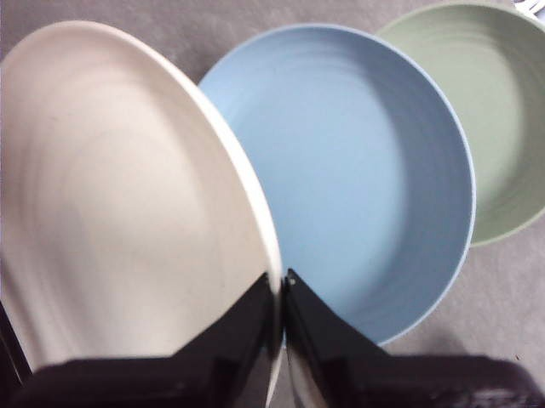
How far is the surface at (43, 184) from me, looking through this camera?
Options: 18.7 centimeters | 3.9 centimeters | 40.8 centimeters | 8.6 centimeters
18.7 centimeters

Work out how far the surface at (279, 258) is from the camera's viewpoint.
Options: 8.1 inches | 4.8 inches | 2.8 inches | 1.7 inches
4.8 inches

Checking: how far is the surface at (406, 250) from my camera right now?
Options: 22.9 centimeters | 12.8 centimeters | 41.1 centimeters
22.9 centimeters

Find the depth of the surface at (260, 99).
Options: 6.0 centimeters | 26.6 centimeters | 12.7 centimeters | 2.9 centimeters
26.6 centimeters

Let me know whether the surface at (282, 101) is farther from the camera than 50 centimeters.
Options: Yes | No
No

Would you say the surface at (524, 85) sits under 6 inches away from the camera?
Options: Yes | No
No

